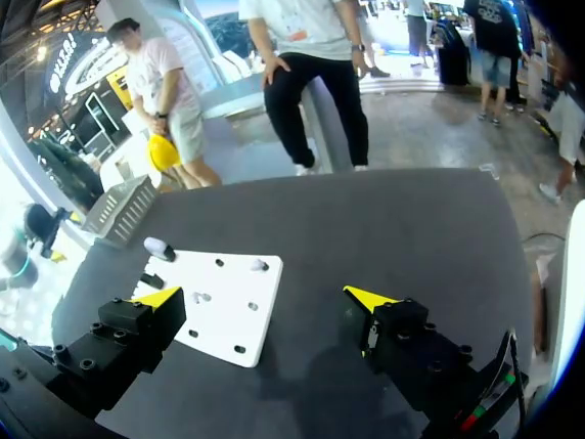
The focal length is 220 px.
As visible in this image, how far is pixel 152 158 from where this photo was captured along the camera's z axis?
1.03 meters

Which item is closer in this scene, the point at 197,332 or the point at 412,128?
the point at 197,332

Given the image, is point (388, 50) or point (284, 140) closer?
point (284, 140)

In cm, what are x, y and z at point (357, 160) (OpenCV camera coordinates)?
(41.2, -36.9, 128.7)

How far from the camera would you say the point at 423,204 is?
28.2cm

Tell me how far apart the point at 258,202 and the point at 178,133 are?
937 millimetres

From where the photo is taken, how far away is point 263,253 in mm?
326

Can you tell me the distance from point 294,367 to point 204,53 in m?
3.56

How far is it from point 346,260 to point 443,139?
169.4 cm

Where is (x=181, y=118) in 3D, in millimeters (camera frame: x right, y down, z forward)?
(-594, -555, 974)

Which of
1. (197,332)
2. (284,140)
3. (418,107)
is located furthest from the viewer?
(418,107)

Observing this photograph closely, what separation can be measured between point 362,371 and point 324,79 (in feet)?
3.57

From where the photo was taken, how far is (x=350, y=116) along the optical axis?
1038mm

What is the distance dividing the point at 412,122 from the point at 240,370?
2.07m

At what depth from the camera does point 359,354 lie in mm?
193

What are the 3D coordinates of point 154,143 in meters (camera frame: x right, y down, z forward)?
(-0.772, -0.432, 0.994)

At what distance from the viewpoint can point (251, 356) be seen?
220 mm

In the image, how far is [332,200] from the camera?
0.35 metres

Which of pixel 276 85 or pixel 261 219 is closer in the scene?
pixel 261 219

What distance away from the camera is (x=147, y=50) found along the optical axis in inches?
28.02

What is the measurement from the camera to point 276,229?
1.141 ft

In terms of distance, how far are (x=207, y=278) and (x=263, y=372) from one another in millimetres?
174

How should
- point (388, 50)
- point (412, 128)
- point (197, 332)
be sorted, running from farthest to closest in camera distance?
1. point (388, 50)
2. point (412, 128)
3. point (197, 332)
